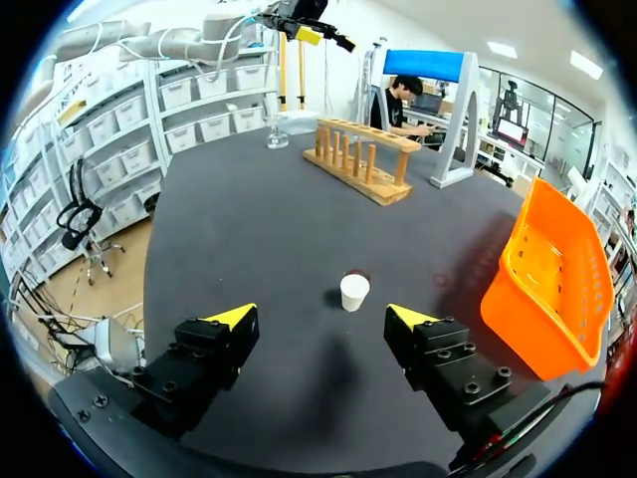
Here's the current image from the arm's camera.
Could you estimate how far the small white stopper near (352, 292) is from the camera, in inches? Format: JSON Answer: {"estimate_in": 5.7}
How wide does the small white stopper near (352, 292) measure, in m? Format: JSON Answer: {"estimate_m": 0.020}
